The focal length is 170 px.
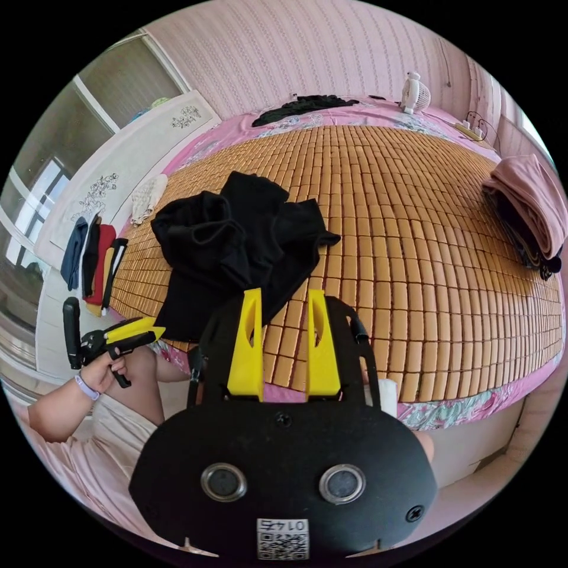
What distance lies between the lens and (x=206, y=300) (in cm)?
30.8

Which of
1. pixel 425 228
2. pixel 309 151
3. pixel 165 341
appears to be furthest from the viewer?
pixel 309 151

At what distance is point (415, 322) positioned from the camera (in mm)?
197

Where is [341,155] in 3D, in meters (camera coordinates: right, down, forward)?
(0.171, -0.400, 0.383)

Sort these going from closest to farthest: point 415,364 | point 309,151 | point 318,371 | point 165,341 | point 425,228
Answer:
point 318,371
point 415,364
point 425,228
point 165,341
point 309,151

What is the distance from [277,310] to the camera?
263mm

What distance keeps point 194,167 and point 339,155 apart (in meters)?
0.80

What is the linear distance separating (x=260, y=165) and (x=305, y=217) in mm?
351

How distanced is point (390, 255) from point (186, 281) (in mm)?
416

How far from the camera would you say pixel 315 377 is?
0.06 m

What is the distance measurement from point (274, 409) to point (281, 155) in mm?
660

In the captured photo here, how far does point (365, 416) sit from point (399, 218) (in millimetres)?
348

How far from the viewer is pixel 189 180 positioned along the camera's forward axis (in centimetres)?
63.0

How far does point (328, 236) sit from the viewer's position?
281 mm

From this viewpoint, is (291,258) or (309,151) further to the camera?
(309,151)

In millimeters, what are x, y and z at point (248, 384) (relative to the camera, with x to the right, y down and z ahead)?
(-15, 38, 60)

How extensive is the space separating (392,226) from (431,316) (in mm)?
177

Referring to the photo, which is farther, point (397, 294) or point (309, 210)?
point (309, 210)

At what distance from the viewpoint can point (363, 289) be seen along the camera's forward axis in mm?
241

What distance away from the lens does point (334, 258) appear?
0.900 feet

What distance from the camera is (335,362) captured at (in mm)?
68

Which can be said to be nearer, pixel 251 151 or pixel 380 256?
pixel 380 256

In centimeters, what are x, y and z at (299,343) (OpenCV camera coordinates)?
(2.1, 8.0, 23.9)
